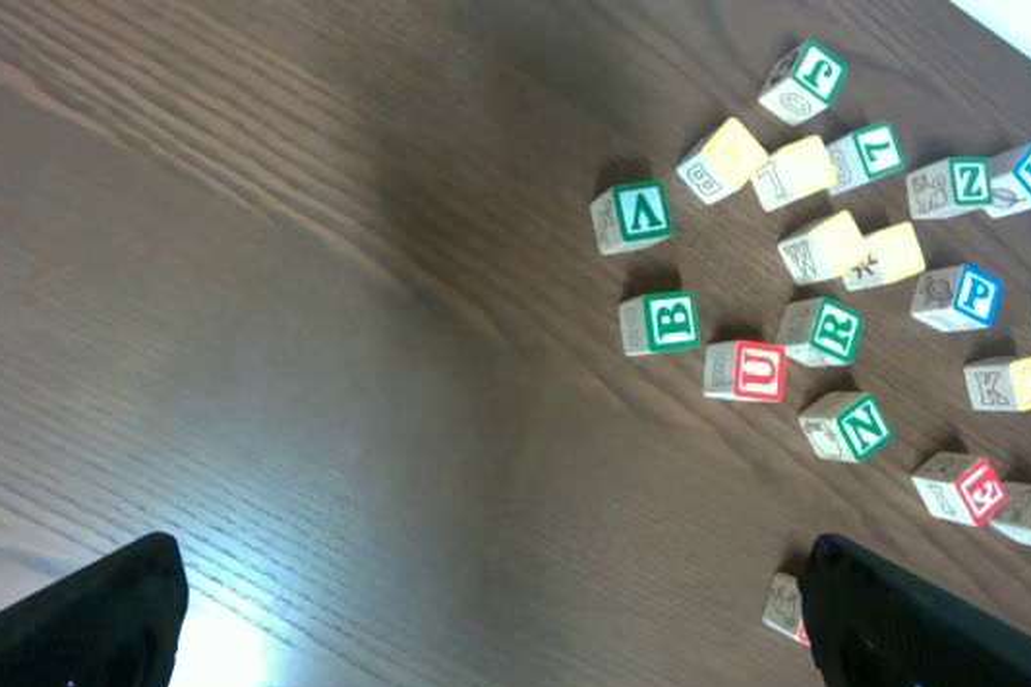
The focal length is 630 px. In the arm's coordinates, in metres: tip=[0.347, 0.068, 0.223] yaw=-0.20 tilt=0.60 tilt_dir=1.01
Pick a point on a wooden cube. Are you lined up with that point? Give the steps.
Wooden cube: at (1010, 384)
Going straight down, the gripper lands at: (378, 458)
Gap right in the picture ≈ 0.369 m
Gap up in the picture ≈ 0.044 m
Picture right, in the arm's axes = (cos(yaw), sin(yaw)) = (cos(-0.20), sin(-0.20)) = (0.980, -0.199)
Picture up, in the arm's axes = (-sin(yaw), cos(yaw)) = (0.199, 0.980)
Move = gap right * picture right + gap up * picture up = 0.369 * (0.980, -0.199) + 0.044 * (0.199, 0.980) = (0.370, -0.030) m
Goal = tip + move = (0.347, 0.068) + (0.370, -0.030) = (0.717, 0.038) m
Distance to move = sqrt(0.370^2 + (-0.030)^2) = 0.371 m
Lined up (within 0.02 m)? 0.371 >= 0.02, so no
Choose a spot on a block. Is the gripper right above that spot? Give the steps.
Block: at (718, 167)
Going straight down, the gripper lands at: (378, 458)
Gap right in the picture ≈ 0.173 m
Gap up in the picture ≈ 0.157 m
Picture right, in the arm's axes = (cos(yaw), sin(yaw)) = (cos(-0.20), sin(-0.20)) = (0.980, -0.199)
Picture up, in the arm's axes = (-sin(yaw), cos(yaw)) = (0.199, 0.980)
Move = gap right * picture right + gap up * picture up = 0.173 * (0.980, -0.199) + 0.157 * (0.199, 0.980) = (0.201, 0.119) m
Goal = tip + move = (0.347, 0.068) + (0.201, 0.119) = (0.548, 0.187) m
Distance to move = sqrt(0.201^2 + 0.119^2) = 0.234 m
Lined up (within 0.02 m)? 0.234 >= 0.02, so no
